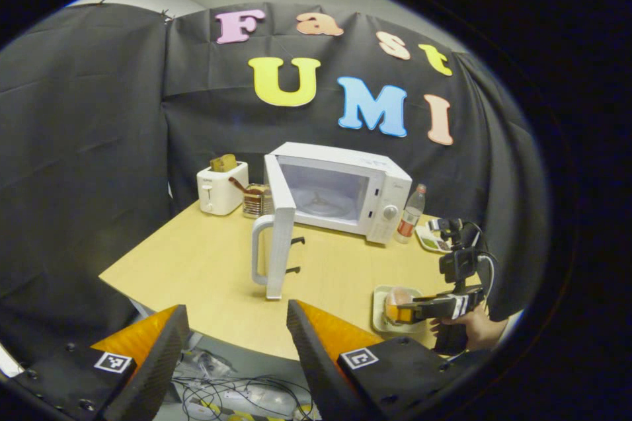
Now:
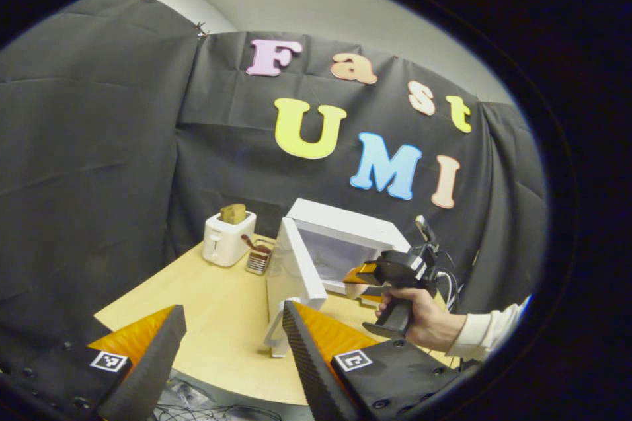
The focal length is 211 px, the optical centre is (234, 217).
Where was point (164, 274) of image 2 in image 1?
[165, 229]
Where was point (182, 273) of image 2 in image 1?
[180, 227]
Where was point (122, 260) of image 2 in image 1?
[132, 229]
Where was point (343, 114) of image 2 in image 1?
[317, 63]
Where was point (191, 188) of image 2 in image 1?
[187, 153]
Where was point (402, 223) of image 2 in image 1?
[402, 160]
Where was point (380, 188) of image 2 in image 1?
[371, 126]
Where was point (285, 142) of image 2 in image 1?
[266, 95]
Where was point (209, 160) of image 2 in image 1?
[198, 124]
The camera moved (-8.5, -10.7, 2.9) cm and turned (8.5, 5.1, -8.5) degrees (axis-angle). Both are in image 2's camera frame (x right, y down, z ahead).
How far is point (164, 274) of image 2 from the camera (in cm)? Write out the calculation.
Same point in image 1: (165, 229)
Lens distortion: too large to triangulate
Estimated depth ≈ 65.8 cm
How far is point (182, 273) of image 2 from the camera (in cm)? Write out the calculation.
Same point in image 1: (180, 227)
Lens distortion: too large to triangulate
Estimated depth ≈ 68.1 cm
